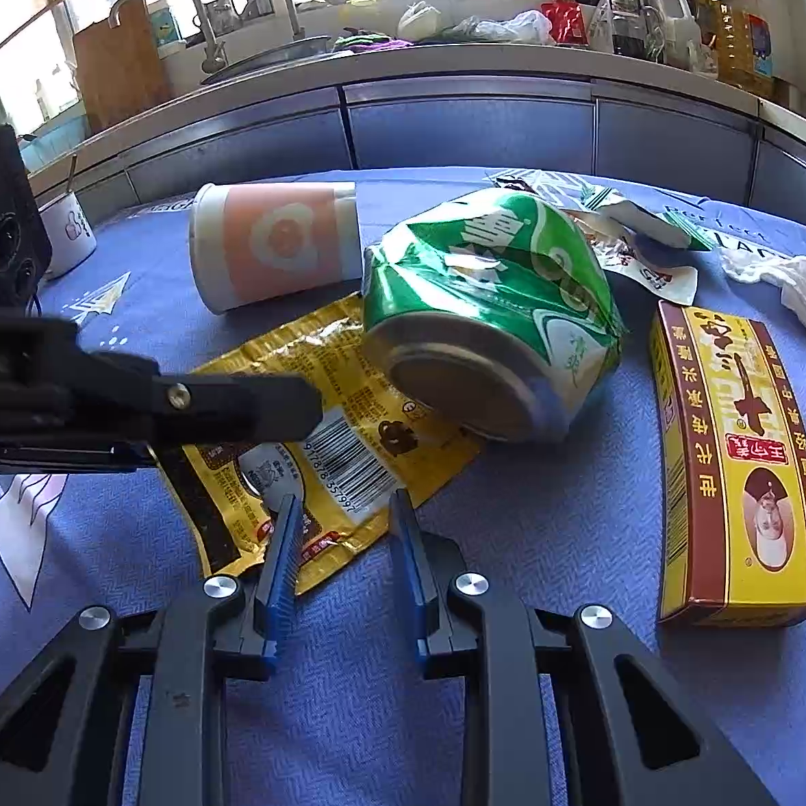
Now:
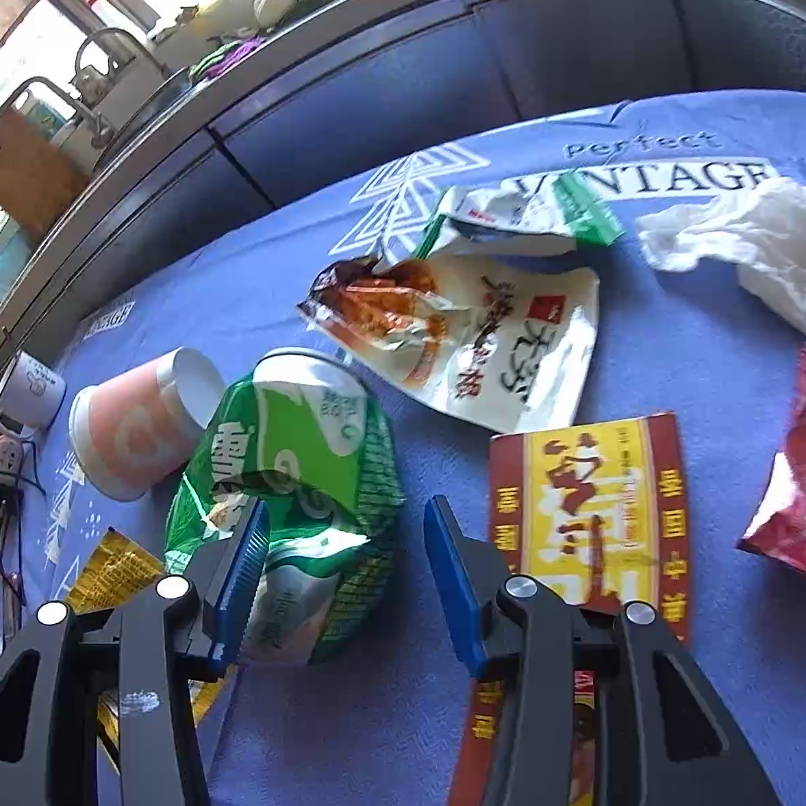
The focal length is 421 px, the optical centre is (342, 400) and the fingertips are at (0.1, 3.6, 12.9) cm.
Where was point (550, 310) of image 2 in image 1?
[666, 273]
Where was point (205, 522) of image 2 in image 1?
[446, 267]
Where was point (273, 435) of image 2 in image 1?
[549, 234]
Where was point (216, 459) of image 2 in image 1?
[474, 224]
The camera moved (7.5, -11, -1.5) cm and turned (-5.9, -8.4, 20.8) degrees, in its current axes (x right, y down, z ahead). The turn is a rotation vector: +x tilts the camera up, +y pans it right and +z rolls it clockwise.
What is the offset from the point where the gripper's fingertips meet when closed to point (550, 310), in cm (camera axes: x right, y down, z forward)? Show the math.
Same point in image 1: (666, 273)
Lens distortion: too large to triangulate
Estimated depth ≈ 14.9 cm
Right of the camera ≈ 8.2 cm
Down from the camera ≈ -3.5 cm
Offset = (right, down, depth) - fingertips = (8.2, -3.5, 14.9) - (0.1, 3.6, 12.9) = (8.1, -7.1, 2.0) cm
Would closing now pinch that exact spot? no
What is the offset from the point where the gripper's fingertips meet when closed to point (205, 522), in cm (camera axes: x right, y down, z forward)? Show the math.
Same point in image 1: (446, 267)
Lens distortion: small
Without the rotation = (446, 267) rotated by (5.9, 8.4, -20.8) degrees = (451, 169)
Shift in y = 169 - 522 = -353 px
Pixels from centre = 169 - 400 = -231 px
Depth = (focal length · move down - pixels from centre · move ahead) / shift = (421 · (-11) - (-231) · (-1.5)) / (-353) = (-4631 - 346.5) / (-353) = -4977.5 / (-353) = 14.1 cm
Right of the camera ≈ -4.9 cm
Down from the camera ≈ 4.4 cm
Offset = (right, down, depth) - fingertips = (-4.9, 4.4, 14.1) - (0.1, 3.6, 12.9) = (-5.0, 0.8, 1.2) cm
Would closing now pinch that exact spot? no
